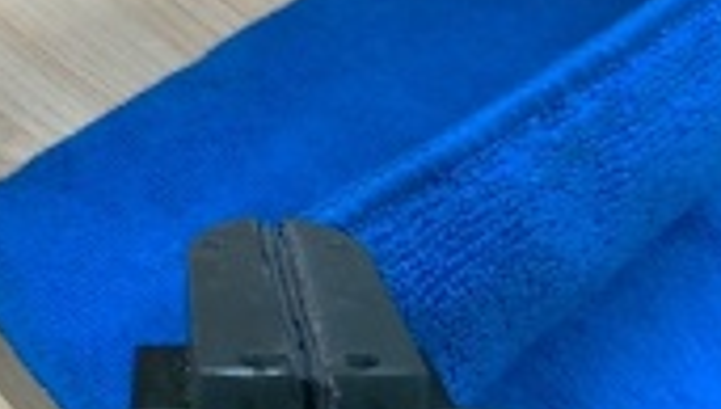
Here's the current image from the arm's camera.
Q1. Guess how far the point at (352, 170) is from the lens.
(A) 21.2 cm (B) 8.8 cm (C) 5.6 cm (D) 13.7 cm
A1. (A)

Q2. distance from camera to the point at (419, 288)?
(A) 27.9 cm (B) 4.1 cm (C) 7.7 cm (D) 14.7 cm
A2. (D)

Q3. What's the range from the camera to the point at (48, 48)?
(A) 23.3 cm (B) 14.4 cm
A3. (A)

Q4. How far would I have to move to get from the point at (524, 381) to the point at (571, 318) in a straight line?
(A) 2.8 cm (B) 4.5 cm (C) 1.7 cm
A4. (C)

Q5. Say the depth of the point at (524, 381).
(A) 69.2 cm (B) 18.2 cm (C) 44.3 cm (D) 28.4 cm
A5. (B)

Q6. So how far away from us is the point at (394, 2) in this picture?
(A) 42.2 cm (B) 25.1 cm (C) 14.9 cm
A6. (B)

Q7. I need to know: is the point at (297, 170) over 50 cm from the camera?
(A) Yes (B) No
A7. (B)

